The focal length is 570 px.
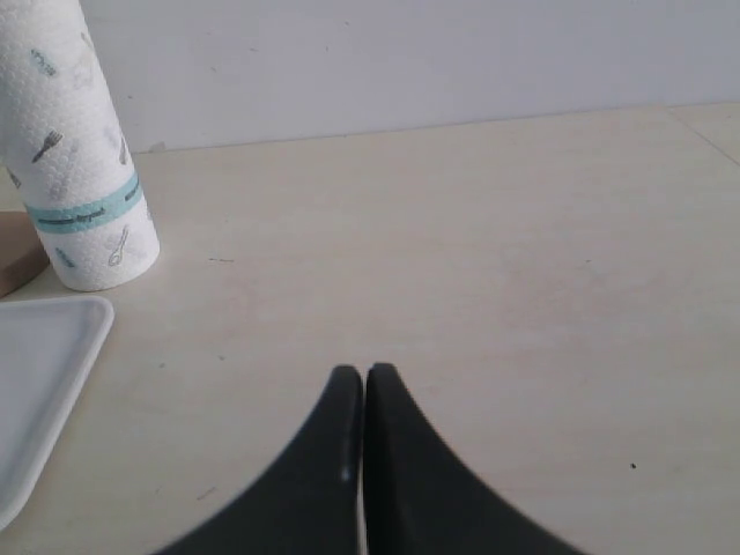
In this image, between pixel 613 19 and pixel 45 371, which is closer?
pixel 45 371

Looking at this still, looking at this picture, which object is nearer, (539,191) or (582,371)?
(582,371)

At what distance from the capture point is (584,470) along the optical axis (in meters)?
0.297

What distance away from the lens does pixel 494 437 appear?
317 millimetres

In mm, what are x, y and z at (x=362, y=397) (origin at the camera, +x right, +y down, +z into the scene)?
(-1, 25, 101)

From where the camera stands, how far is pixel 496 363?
0.363 m

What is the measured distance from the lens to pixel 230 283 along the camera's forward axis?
1.493ft

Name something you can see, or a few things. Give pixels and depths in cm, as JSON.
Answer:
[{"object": "paper towel roll", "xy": [80, 152], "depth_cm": 39.6}]

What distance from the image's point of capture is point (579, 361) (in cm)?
35.9

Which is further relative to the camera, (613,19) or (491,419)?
(613,19)

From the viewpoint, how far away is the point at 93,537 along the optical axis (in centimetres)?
28.7

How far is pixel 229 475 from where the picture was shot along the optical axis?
1.017ft

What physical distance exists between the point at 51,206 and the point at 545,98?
52.6cm

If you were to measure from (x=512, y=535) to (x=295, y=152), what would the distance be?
0.624 m

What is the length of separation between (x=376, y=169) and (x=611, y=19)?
0.300 metres

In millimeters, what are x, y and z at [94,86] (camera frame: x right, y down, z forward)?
(-186, -113, 390)

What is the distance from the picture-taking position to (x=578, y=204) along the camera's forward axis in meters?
0.516

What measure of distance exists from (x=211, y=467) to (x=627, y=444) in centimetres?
22.5
